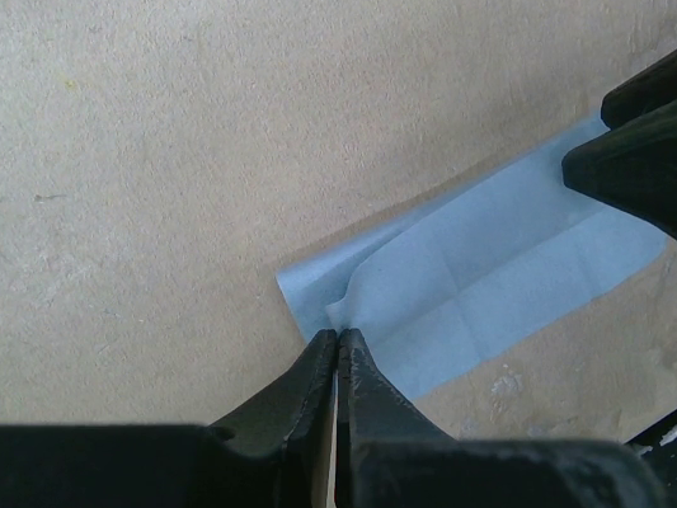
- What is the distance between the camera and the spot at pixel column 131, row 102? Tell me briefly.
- It's 14.7 cm away.
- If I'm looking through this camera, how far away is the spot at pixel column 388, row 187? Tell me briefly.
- I'd estimate 16.3 cm.
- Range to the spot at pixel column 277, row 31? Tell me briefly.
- It's roughly 15.0 cm from the lens.
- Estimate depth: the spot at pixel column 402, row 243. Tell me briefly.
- That's 15.7 cm.
